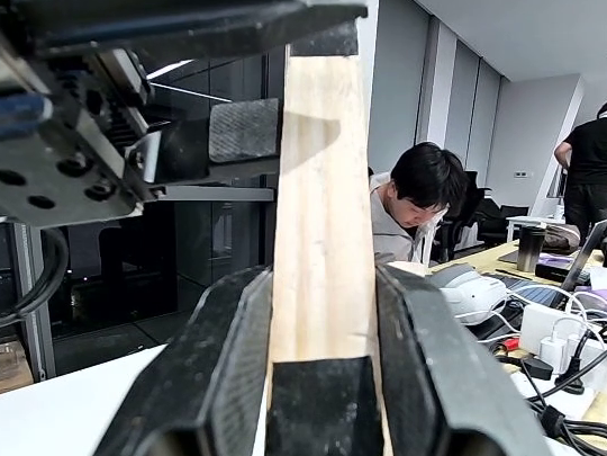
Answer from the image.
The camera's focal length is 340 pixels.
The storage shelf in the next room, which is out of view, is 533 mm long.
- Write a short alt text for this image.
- Dark gripper jaws hold a wooden block in a busy indoor workspace.
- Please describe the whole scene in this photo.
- A light wooden block with black ends is held upright between dark gripper jaws, with another metal and black mechanism at the upper left. Behind it is an indoor workspace where a dark-haired person looks down and another person in black stands at the right edge. A table on the right is cluttered with cables, plugs, a dark cup and other items.
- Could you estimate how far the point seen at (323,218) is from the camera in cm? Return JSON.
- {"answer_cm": 9.9}
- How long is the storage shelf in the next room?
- 533 mm
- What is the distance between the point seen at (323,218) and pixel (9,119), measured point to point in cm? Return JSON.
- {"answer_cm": 7.3}
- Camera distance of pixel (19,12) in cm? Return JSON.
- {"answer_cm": 7.5}
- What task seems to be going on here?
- Gripping and handling a wooden block
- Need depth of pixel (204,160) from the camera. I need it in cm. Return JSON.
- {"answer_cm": 11.9}
